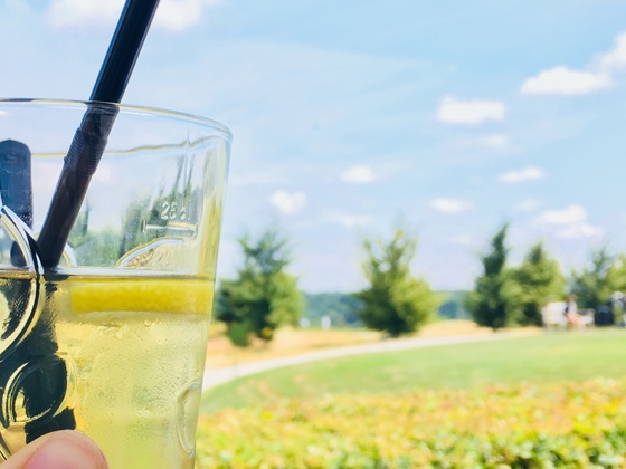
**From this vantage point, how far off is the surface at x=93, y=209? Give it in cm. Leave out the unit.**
29.6

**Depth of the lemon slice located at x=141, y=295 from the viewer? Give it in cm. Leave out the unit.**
30.1

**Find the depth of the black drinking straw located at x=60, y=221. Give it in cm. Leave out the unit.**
29.2

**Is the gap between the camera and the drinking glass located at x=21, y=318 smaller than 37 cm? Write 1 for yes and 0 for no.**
1

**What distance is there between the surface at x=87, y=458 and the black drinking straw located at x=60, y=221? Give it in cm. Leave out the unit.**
5.0

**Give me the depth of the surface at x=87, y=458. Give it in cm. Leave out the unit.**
28.6

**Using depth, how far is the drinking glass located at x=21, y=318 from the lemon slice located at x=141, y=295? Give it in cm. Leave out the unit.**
2.7

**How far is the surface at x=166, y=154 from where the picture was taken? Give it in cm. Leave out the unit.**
30.5

